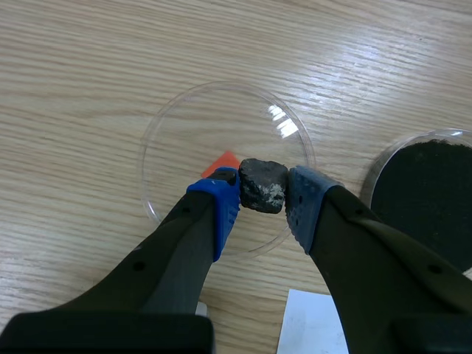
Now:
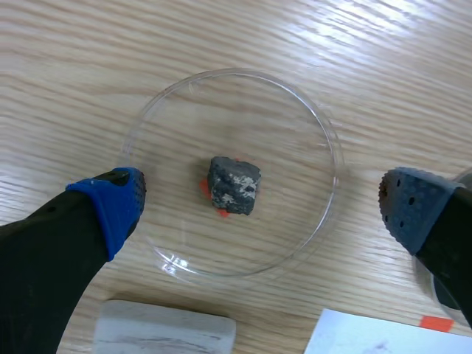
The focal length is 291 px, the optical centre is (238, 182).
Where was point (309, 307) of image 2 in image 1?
[275, 288]
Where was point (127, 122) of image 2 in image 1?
[110, 136]
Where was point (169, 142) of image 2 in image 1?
[141, 148]
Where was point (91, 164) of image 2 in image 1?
[83, 170]
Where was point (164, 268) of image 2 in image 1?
hidden
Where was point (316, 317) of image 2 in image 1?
[284, 299]
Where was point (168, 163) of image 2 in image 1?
[141, 164]
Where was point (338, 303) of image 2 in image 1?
[302, 283]
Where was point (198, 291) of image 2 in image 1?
hidden
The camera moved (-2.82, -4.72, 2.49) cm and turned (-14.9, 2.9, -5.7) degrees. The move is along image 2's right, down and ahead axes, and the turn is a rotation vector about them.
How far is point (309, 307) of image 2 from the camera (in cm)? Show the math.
Same point in image 1: (275, 288)
Lens distortion: small
Corrected for the turn = (275, 288) rotated by (14.9, -2.9, 5.7) degrees = (252, 210)
Parallax in y = 210 − 307 = -97 px
Pixels from centre = 210 − 182 = 28 px
Depth = (focal length × move down − pixels from centre × move ahead) / parallax = (291 × (-4.72) − 28 × 2.49) / (-97) = (-1373.52 − 69.72) / (-97) = -1443.24 / (-97) = 14.9 cm
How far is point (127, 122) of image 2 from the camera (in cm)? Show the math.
Same point in image 1: (110, 136)
Lens distortion: small
Corrected for the turn = (110, 136) rotated by (14.9, -2.9, 5.7) degrees = (90, 36)
Parallax in y = 36 − 122 = -86 px
Pixels from centre = 36 − 182 = -146 px
Depth = (focal length × move down − pixels from centre × move ahead) / parallax = (291 × (-4.72) − (-146) × 2.49) / (-86) = (-1373.52 − (-363.54)) / (-86) = -1009.98 / (-86) = 11.7 cm
